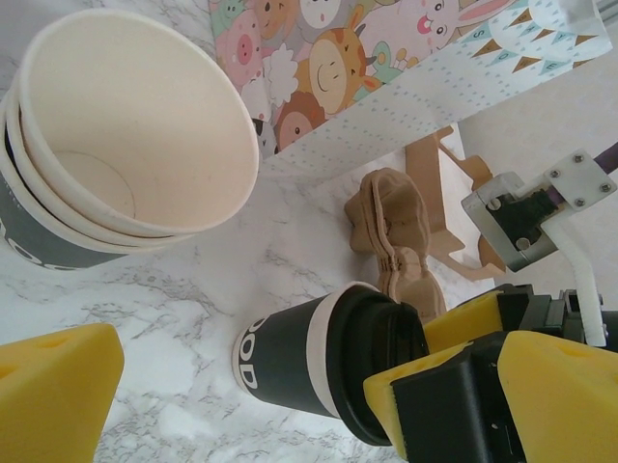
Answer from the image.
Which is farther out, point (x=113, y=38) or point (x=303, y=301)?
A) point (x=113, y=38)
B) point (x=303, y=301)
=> B) point (x=303, y=301)
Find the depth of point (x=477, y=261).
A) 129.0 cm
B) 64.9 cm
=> B) 64.9 cm
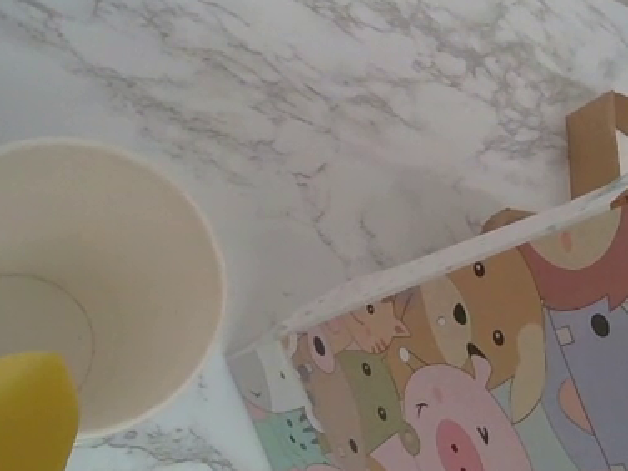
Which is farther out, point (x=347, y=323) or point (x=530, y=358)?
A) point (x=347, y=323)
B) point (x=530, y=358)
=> A) point (x=347, y=323)
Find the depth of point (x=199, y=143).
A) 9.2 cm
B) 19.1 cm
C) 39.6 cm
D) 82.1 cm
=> C) 39.6 cm
